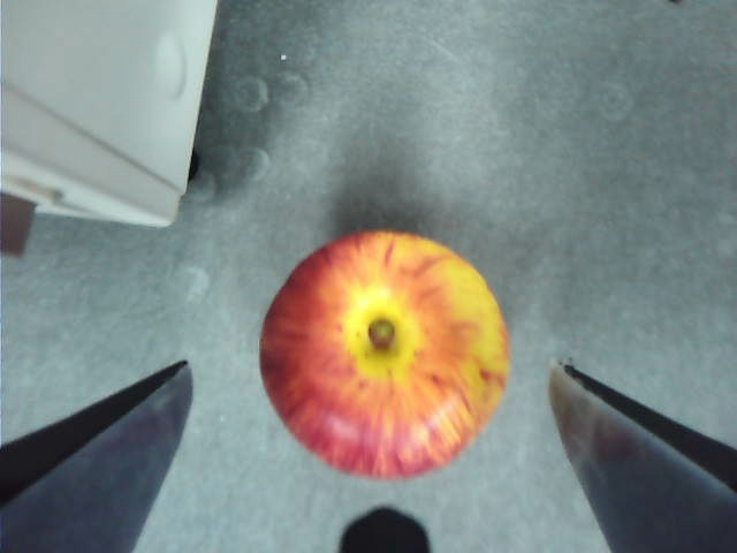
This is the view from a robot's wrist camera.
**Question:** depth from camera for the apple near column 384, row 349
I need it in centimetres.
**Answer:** roughly 14.5 centimetres

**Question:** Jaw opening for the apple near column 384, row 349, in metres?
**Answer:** roughly 0.070 metres

